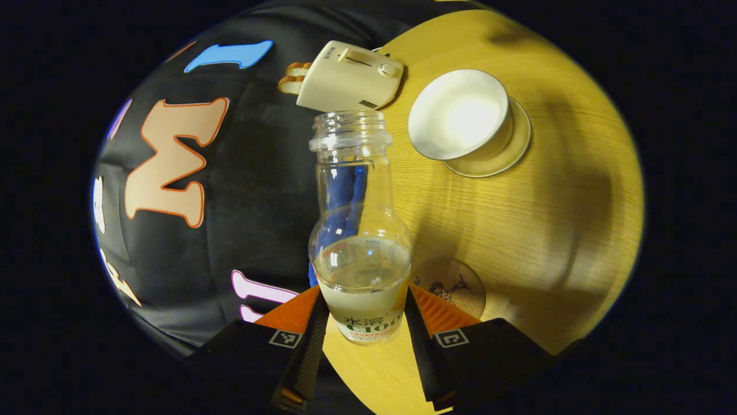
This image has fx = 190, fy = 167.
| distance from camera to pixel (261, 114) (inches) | 13.8 |
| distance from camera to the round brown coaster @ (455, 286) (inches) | 5.4 |
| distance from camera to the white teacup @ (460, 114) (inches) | 4.6 |
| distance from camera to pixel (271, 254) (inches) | 17.6 |
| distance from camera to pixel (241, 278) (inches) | 15.4 |
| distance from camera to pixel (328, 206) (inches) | 3.5 |
